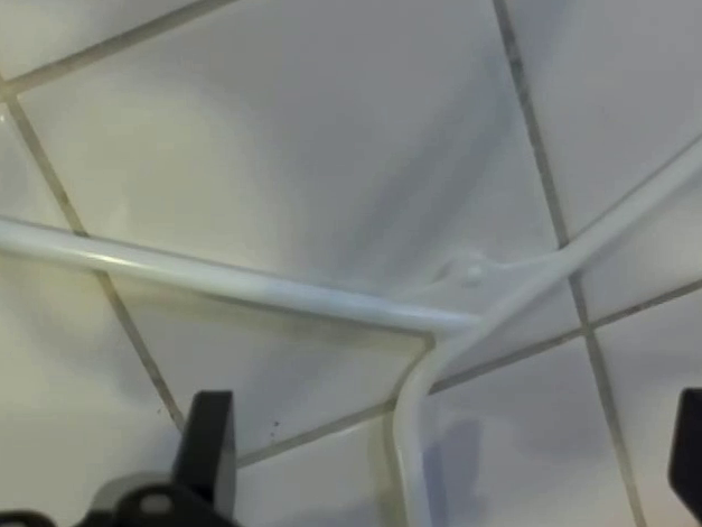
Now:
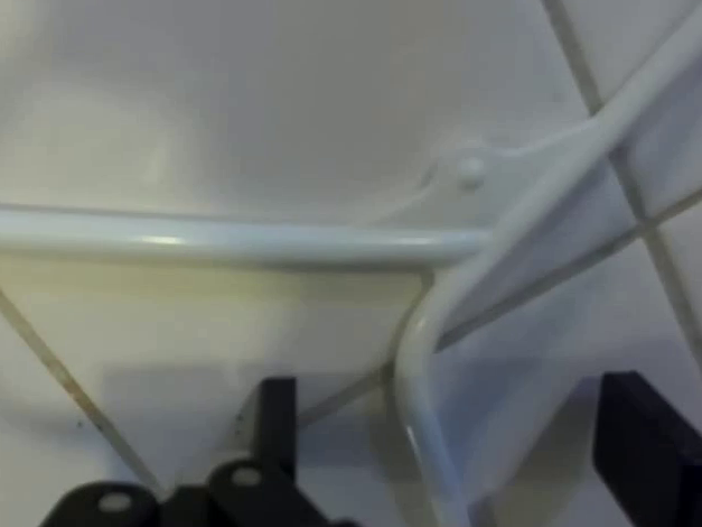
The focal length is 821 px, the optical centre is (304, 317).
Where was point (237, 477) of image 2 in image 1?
on the gripper
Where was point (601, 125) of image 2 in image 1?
[567, 256]
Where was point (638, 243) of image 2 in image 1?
[580, 340]
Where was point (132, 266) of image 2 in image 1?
[222, 303]
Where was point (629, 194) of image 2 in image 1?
[578, 305]
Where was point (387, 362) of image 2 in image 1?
[392, 398]
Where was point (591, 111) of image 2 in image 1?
[560, 245]
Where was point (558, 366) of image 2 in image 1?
[512, 419]
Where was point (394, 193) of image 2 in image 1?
[417, 280]
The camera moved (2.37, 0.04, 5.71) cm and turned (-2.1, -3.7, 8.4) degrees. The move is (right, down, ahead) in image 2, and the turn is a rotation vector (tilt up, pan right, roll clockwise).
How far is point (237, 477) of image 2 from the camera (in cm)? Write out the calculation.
Same point in image 1: it moves with the camera, so can't triangulate
Depth ≈ 12.1 cm
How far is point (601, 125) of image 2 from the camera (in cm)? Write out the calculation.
Same point in image 1: (567, 256)
Lens distortion: small
With the camera's turn undone = (567, 256) rotated by (2.1, 3.7, -8.4) degrees = (613, 181)
Shift in y = 181 − 125 = 56 px
Pixels from centre = 181 − 317 = -136 px
Depth = (focal length × move down − pixels from centre × move ahead) / shift = (821 × 0.04 − (-136) × 5.71) / 56 = (32.84 − (-776.56)) / 56 = 809.4 / 56 = 14.5 cm
